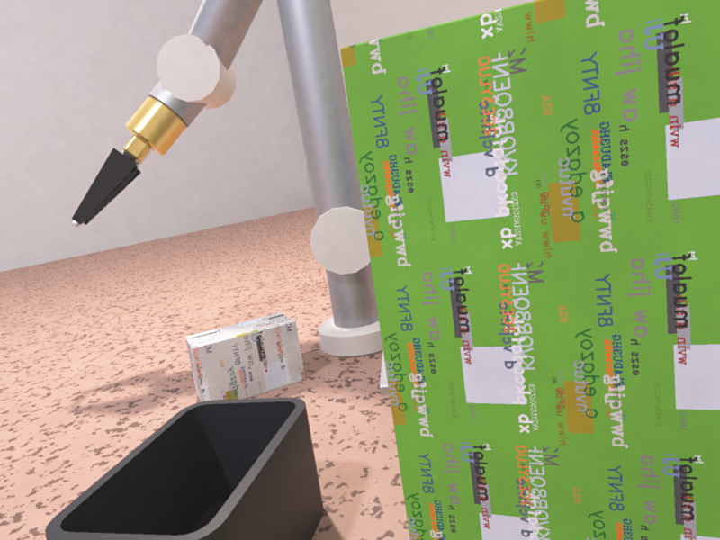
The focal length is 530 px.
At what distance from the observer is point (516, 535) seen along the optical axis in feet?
0.800

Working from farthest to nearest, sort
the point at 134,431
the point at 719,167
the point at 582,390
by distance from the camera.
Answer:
the point at 134,431
the point at 582,390
the point at 719,167

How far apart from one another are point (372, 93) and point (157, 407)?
1.784ft

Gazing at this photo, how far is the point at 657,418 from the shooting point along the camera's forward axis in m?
0.211

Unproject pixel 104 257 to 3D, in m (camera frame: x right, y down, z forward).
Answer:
(-1.263, -0.060, 2.641)

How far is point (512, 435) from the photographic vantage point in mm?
234

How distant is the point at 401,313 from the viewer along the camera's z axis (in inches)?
9.43

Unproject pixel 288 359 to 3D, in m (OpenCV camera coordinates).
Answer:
(-0.087, 0.108, 0.646)

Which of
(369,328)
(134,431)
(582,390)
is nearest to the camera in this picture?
(582,390)

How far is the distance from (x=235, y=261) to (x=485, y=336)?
5.459 ft

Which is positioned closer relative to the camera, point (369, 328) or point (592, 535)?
point (592, 535)

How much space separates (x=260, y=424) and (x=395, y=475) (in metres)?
0.117

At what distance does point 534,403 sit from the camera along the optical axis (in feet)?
0.745

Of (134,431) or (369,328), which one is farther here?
(369,328)

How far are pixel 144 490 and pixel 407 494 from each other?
0.620ft

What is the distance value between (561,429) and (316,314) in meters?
0.757

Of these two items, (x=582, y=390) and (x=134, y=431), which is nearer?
(x=582, y=390)

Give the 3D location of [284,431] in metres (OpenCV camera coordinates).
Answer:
(-0.049, 0.105, 0.346)

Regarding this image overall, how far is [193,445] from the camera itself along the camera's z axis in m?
0.406

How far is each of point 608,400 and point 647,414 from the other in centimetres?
1.5

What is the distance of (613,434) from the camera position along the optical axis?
0.218 metres

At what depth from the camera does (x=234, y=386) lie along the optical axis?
24.43 inches

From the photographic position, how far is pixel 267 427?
40.2cm
